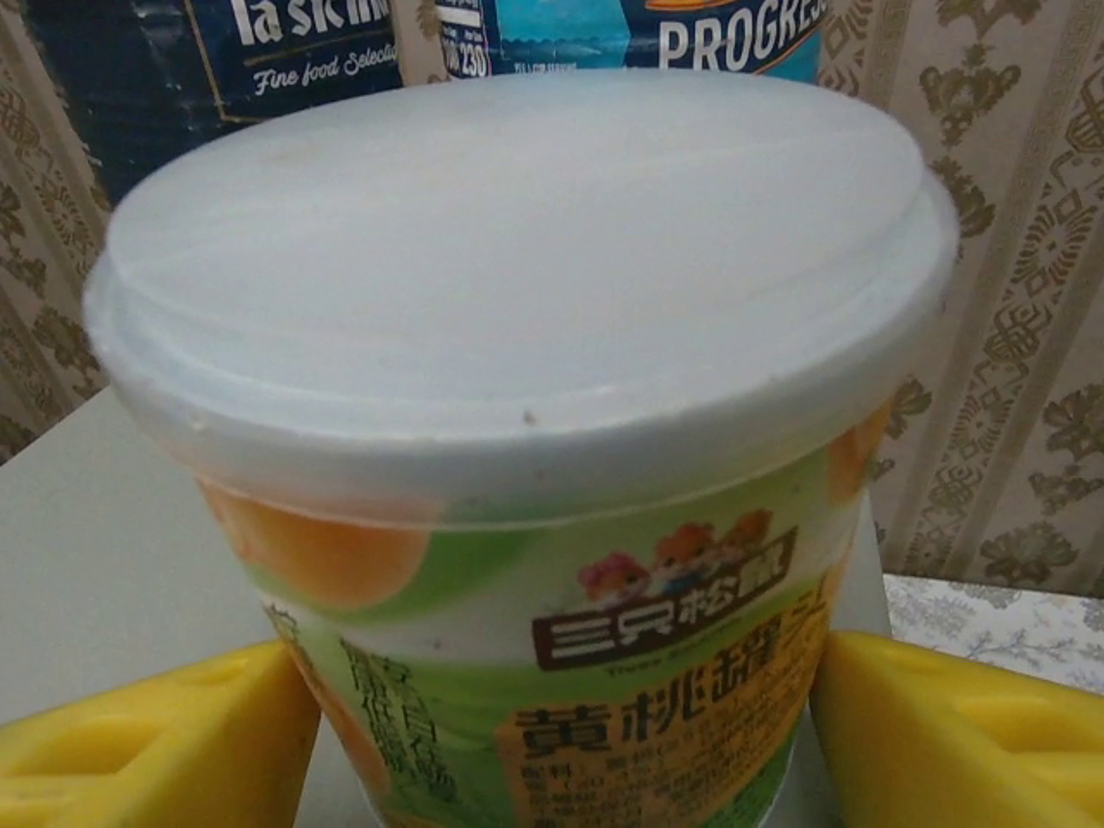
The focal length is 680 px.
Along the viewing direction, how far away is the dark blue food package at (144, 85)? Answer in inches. 5.0 inches.
